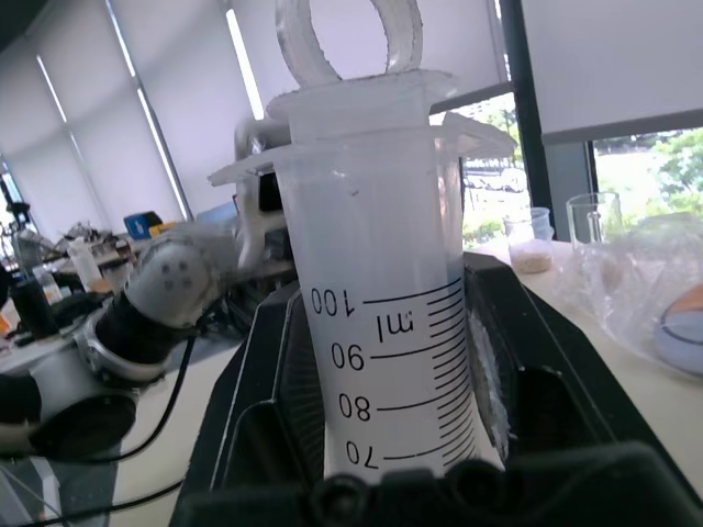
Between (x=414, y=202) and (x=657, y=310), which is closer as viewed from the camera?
(x=414, y=202)

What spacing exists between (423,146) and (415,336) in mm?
33

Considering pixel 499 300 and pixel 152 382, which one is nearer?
pixel 499 300

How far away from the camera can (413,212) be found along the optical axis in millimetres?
73

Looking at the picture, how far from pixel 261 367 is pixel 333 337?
17mm

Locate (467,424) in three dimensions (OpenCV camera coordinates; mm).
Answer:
(24, 32, 86)

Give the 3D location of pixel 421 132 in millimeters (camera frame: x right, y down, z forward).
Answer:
(12, -21, 71)

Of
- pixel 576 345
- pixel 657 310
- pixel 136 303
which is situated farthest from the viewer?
pixel 657 310

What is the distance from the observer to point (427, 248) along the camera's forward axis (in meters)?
0.075

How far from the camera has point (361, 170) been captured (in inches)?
2.79

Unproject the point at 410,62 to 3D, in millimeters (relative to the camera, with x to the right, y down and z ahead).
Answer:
(11, -36, 78)

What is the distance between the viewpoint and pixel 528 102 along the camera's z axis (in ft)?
2.850

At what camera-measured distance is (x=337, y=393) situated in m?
0.082

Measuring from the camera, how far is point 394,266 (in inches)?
2.90

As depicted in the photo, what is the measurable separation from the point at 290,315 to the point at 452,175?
0.125 ft

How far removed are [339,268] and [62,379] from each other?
0.302 m

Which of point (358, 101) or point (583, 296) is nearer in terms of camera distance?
point (358, 101)

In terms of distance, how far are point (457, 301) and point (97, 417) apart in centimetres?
31.1

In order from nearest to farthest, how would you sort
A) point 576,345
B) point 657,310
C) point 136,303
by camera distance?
point 576,345 → point 136,303 → point 657,310

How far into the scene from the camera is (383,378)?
0.258ft

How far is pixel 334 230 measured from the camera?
0.074 metres

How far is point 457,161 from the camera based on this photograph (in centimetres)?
7.8
